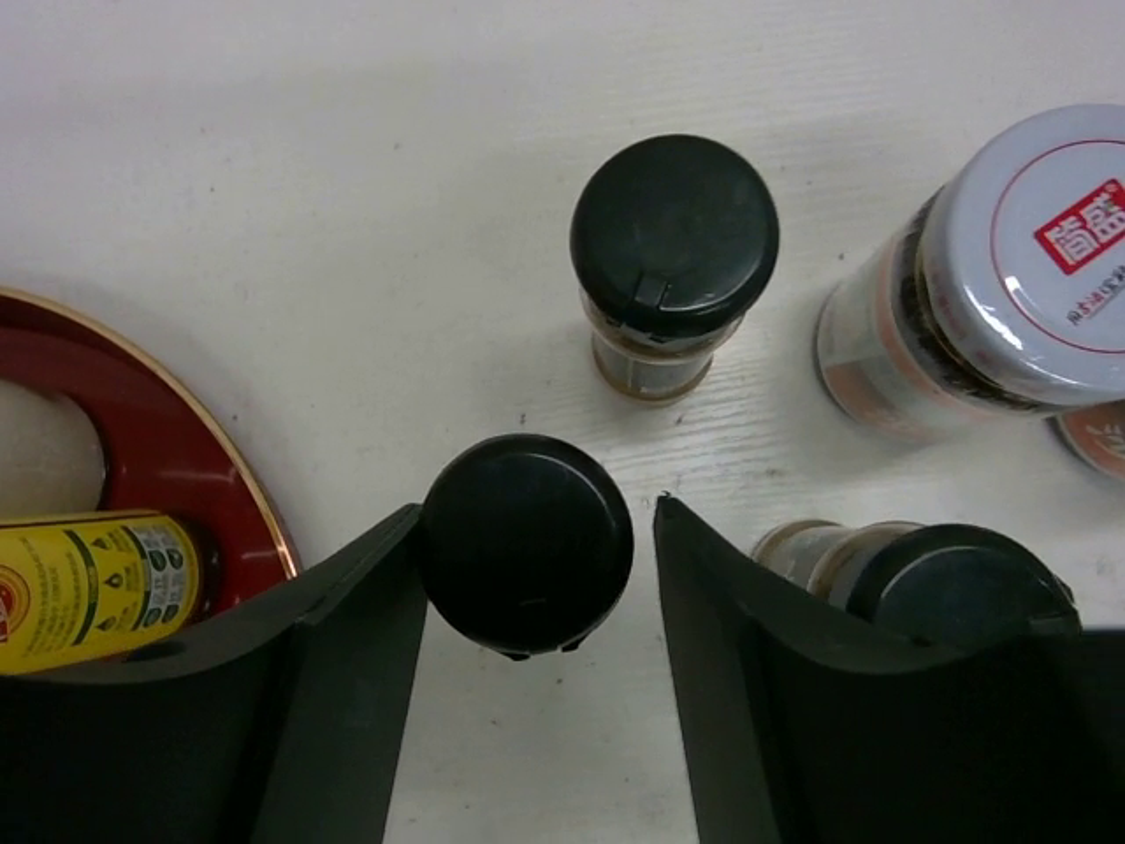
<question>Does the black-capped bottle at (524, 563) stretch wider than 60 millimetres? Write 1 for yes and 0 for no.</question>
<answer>0</answer>
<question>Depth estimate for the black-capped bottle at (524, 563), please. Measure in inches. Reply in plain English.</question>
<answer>From the viewpoint of this photo, the black-capped bottle at (524, 563) is 5.0 inches away.</answer>
